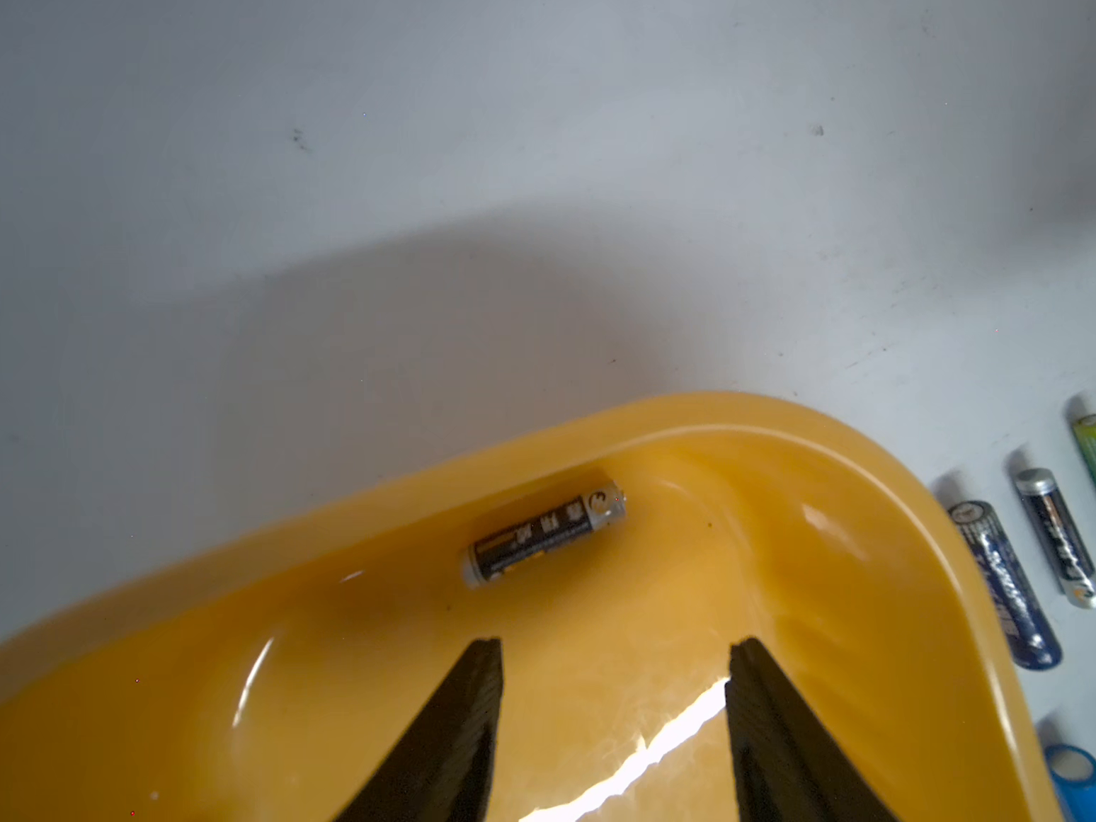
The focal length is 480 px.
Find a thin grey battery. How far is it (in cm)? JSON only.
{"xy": [1051, 519], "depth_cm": 15.0}
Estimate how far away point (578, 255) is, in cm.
13.4
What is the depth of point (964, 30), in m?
0.160
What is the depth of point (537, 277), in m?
0.132
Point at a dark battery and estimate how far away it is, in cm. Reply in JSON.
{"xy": [1032, 640], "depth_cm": 14.5}
